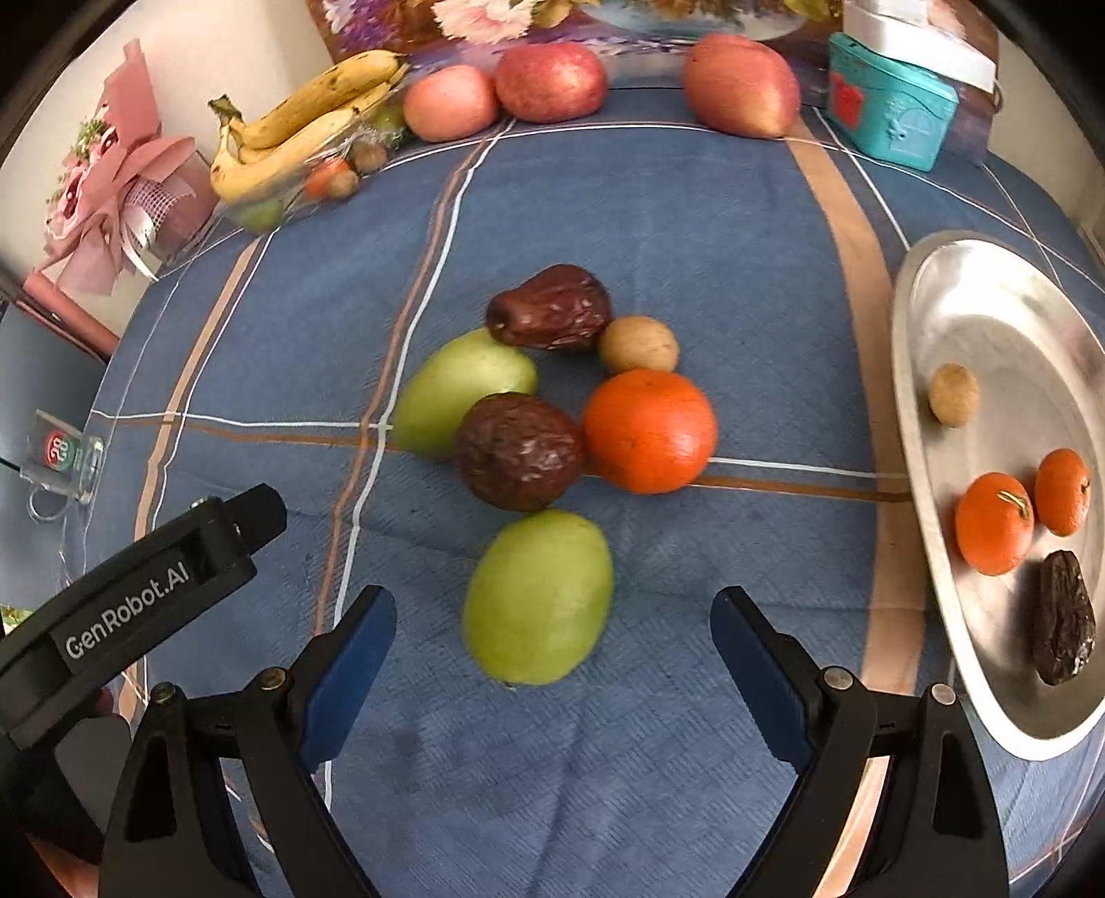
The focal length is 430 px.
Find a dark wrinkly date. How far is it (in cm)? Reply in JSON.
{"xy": [520, 451], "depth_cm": 10.2}
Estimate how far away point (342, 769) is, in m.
0.126
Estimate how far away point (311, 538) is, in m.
0.160
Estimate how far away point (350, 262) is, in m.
0.212
